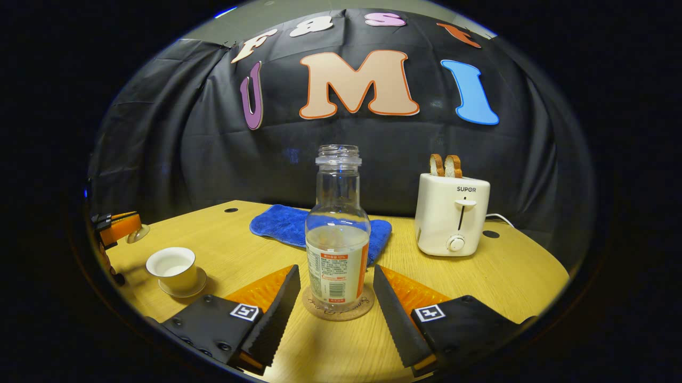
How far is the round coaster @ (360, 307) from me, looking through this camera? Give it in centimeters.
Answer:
16.7 cm
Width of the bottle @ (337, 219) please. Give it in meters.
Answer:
0.055 m
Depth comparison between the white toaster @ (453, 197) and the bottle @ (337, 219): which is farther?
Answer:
the white toaster
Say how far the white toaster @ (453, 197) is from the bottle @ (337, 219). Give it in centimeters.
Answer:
22.0 cm
